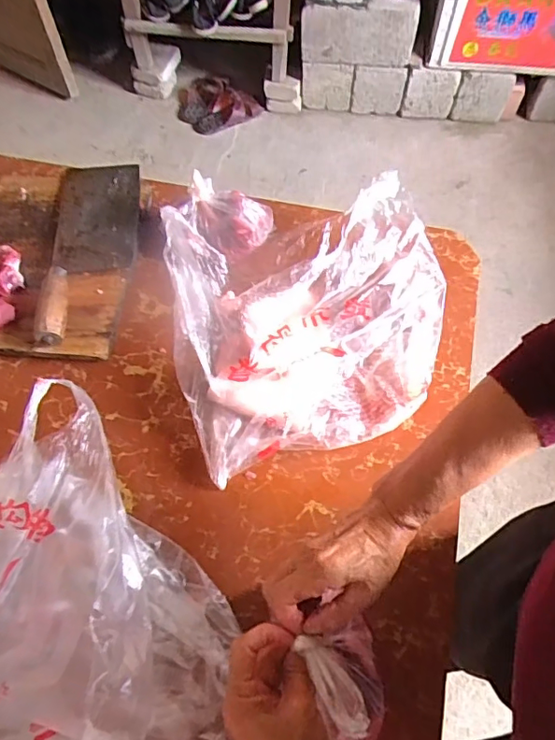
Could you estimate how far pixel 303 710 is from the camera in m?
0.350

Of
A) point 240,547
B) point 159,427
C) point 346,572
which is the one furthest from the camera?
point 159,427

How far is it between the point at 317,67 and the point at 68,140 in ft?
2.627

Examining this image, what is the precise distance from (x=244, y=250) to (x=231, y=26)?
3.901ft

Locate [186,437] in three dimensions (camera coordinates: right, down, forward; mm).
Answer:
(-100, 74, 570)

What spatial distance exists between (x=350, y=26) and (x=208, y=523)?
4.737 ft

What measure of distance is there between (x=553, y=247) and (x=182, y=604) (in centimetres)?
138.7

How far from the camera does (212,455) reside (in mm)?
547

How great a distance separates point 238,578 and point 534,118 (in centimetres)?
176.5

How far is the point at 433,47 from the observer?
1529mm

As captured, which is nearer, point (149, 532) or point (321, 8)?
point (149, 532)

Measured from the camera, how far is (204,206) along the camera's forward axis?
63.9 cm

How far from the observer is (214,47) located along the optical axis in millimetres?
1547

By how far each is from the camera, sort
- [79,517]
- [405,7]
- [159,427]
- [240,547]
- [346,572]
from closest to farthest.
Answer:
[346,572] → [79,517] → [240,547] → [159,427] → [405,7]

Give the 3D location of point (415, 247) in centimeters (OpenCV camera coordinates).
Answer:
(15.7, -14.0, 59.6)

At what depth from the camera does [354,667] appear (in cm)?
39.5

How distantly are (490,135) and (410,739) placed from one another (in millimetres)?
1686

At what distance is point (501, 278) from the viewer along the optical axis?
1.407 meters

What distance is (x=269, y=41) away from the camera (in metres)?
1.462

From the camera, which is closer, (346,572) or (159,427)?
(346,572)

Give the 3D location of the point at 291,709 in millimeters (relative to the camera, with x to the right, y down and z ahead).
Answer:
(9, 227, 349)

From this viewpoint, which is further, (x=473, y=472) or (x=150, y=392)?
(x=150, y=392)

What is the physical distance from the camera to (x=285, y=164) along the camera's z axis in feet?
5.051
